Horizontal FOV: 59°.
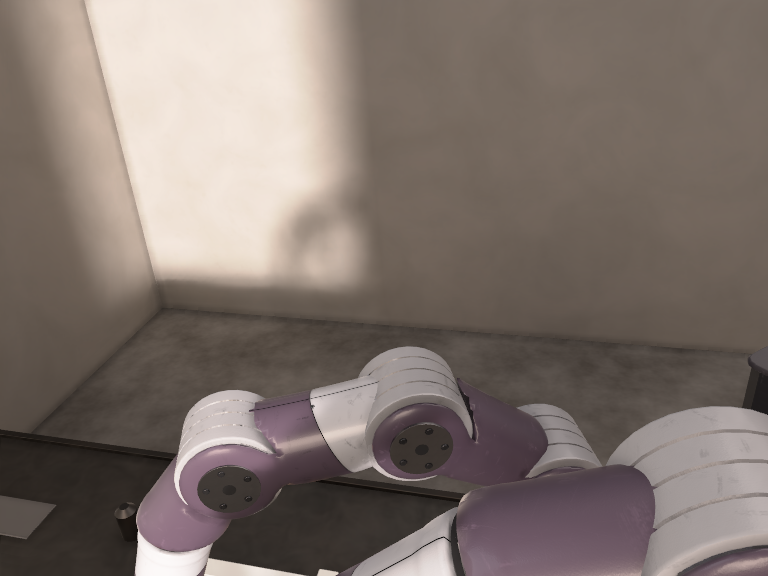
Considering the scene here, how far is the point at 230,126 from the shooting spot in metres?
2.96

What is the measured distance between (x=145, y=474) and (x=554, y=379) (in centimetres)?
189.8

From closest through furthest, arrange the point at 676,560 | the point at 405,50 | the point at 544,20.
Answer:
1. the point at 676,560
2. the point at 544,20
3. the point at 405,50

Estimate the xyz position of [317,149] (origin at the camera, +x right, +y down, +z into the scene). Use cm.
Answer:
(-28.8, -59.9, 290.6)

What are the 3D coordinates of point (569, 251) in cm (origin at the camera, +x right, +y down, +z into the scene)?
(78.5, -15.4, 284.3)

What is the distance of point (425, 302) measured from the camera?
3.14 meters

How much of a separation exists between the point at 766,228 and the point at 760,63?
0.63 m

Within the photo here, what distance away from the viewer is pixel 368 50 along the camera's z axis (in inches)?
104.35

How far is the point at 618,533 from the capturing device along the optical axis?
251 mm

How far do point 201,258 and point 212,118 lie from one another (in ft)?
2.38

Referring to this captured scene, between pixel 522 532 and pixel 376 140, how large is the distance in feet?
8.71

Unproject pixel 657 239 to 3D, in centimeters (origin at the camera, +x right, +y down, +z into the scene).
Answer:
(110.9, -19.7, 272.5)

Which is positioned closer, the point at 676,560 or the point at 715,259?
the point at 676,560

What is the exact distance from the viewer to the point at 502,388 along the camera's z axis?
2.76 metres

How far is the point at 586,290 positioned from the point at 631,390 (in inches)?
18.42

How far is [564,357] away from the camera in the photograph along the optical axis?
2.93 meters

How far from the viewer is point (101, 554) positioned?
1.14 meters

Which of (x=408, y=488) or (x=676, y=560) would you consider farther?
(x=408, y=488)

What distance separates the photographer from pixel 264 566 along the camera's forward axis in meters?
1.09

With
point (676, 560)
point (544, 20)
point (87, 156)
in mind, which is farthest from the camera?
point (87, 156)

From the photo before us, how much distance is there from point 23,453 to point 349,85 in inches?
74.30

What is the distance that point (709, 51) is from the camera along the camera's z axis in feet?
7.74

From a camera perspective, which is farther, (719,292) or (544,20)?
(719,292)
